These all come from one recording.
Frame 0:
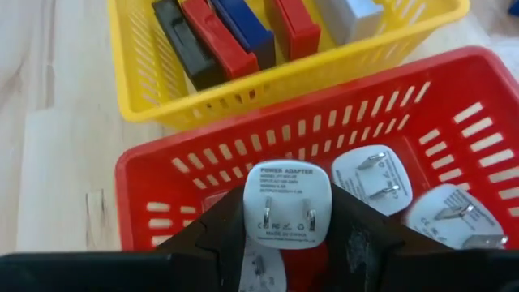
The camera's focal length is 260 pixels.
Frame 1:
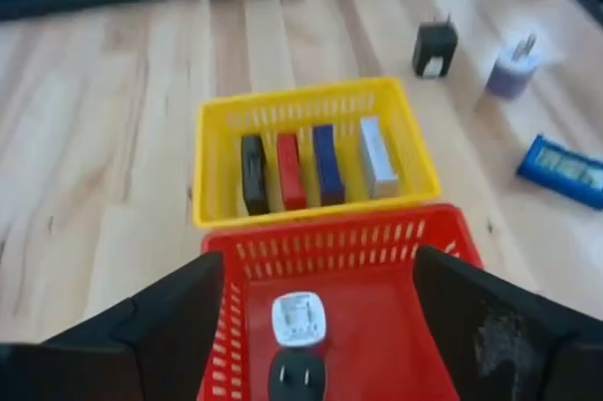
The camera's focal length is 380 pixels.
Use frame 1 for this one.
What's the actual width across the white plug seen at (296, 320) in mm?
about 30 millimeters
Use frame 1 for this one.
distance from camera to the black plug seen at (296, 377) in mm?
about 195 millimeters
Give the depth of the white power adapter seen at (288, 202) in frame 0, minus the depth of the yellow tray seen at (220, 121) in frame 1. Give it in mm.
-207 millimeters
